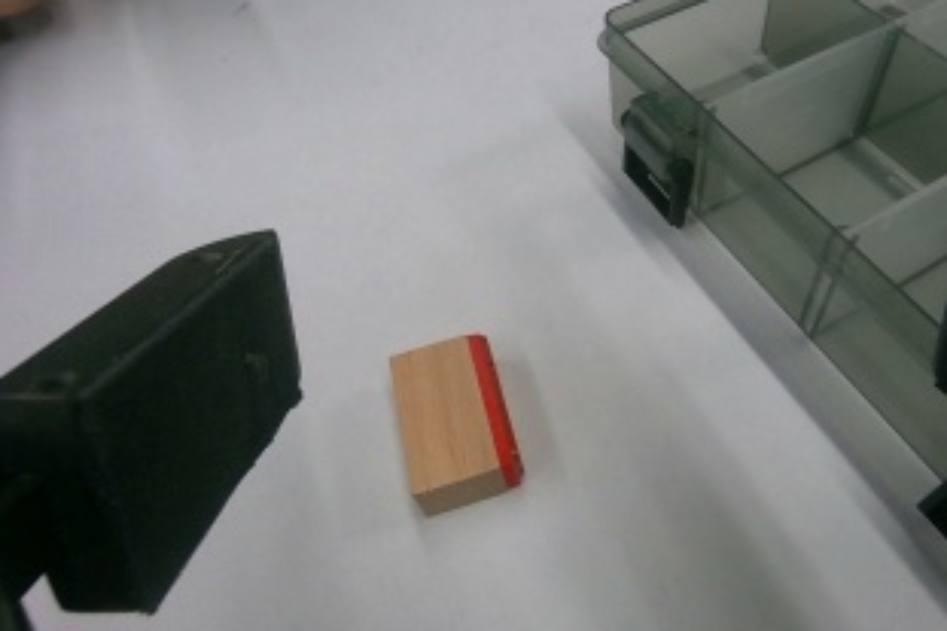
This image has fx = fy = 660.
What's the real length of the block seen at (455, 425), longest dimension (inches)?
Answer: 1.5 in.
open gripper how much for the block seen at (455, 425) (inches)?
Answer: 0.9 in.
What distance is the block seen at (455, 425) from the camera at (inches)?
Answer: 5.8 in.
